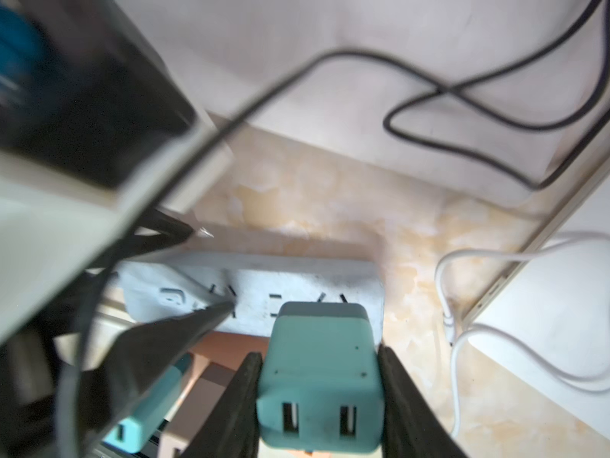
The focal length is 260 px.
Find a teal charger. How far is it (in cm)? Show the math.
Location: (320, 404)
Edges: (261, 374), (380, 379)
Size in the image = √((380 − 261)² + (379 − 374)²) = 119 px
Physical size ≈ 3.7 cm
Depth = focal length × physical size / size in the image = 260 × 3.7 / 119 = 8.1 cm
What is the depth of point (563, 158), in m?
0.139
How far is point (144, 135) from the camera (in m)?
0.066
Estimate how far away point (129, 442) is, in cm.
13.3
